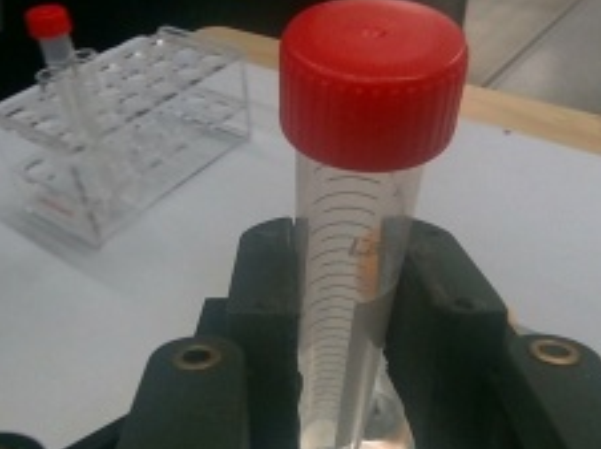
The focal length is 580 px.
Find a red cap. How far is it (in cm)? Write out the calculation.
Pixel: (373, 49)
Edge pixels: (280, 85), (461, 85)
Size in pixels = 461 − 280 = 181 px
Physical size ≈ 2.0 cm
Depth = focal length × physical size ÷ size in pixels = 580 × 2.0 ÷ 181 = 6.4 cm
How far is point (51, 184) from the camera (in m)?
0.349
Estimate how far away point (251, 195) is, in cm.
39.5
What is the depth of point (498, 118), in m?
0.494
